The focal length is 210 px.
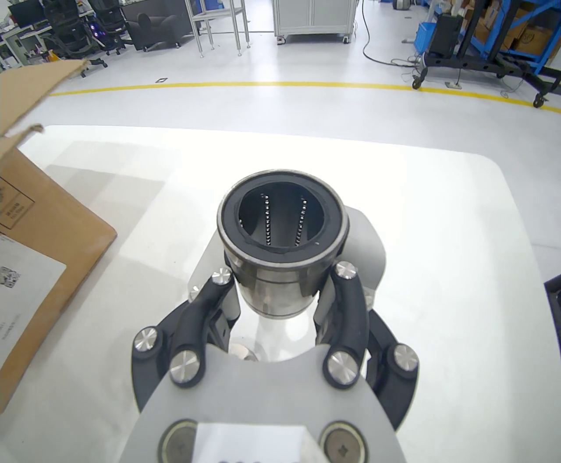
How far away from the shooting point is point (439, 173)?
28.1 cm

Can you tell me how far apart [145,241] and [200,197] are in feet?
0.310

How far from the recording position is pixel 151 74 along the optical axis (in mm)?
2519

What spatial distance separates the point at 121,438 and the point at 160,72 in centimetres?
334.8

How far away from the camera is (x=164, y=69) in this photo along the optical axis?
257.2 centimetres

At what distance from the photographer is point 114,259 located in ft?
0.884

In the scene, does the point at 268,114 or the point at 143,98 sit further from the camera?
the point at 143,98

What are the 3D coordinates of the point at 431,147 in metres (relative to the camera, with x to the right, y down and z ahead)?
(0.988, -0.471, 1.199)

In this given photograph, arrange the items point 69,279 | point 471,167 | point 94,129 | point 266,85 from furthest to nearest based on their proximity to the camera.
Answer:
point 266,85 → point 94,129 → point 471,167 → point 69,279

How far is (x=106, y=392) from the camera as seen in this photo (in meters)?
0.188

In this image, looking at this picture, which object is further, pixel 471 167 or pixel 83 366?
pixel 471 167

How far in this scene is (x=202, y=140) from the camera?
1.266ft

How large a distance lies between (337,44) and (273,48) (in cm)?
78.4

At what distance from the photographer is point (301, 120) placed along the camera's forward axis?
149.1 centimetres

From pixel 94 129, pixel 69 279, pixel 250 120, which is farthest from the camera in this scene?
pixel 250 120

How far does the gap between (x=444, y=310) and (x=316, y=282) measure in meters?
0.192

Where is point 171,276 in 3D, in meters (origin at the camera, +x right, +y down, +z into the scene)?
(-0.116, 0.061, 0.247)

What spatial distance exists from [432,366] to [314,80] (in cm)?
223.7

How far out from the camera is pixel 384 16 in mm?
3032

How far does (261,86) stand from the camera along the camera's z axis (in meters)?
1.910

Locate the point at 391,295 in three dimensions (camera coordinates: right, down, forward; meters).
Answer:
(0.124, 0.072, 0.206)

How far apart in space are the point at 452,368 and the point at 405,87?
2.179 metres

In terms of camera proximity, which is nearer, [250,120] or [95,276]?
[95,276]
